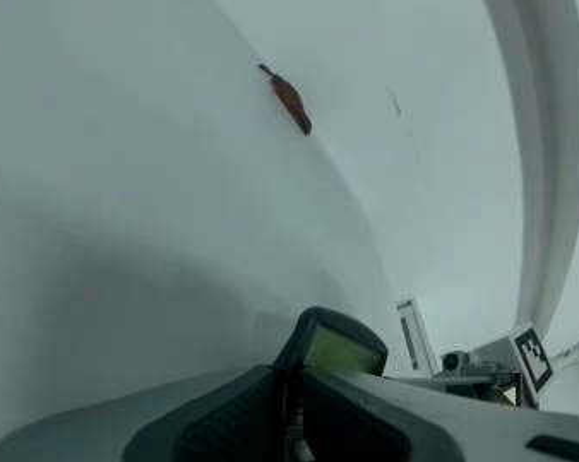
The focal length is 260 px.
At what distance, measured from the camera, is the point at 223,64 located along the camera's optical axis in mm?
309

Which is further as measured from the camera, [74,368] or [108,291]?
[108,291]

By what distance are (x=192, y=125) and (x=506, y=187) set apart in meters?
0.902

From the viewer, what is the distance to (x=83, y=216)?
0.090 meters

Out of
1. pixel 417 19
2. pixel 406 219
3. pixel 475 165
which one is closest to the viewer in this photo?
pixel 417 19

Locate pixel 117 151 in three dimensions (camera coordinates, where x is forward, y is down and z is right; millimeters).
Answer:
(116, -42, -89)

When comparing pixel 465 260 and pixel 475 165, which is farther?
pixel 465 260

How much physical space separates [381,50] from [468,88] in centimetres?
23.8

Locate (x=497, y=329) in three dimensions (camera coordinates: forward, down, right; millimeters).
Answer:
(1245, 568, 1239)

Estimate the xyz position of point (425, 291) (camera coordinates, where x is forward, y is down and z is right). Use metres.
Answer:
(1.011, 0.253, 0.577)

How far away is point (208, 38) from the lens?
0.995ft

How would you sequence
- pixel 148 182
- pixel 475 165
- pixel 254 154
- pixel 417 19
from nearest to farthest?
pixel 148 182, pixel 254 154, pixel 417 19, pixel 475 165

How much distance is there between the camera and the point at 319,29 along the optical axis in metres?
0.478

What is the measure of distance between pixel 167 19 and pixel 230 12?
0.329 m

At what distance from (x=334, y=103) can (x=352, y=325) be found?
58.6 cm

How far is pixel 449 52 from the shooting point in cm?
47.4

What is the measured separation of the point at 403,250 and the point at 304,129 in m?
0.581

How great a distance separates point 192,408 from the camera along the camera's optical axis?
64 millimetres

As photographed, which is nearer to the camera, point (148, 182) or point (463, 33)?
point (148, 182)

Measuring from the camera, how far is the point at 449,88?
52.8 centimetres

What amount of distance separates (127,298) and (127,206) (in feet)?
0.148

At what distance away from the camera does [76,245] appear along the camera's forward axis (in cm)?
8.4

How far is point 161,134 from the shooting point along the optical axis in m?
0.151
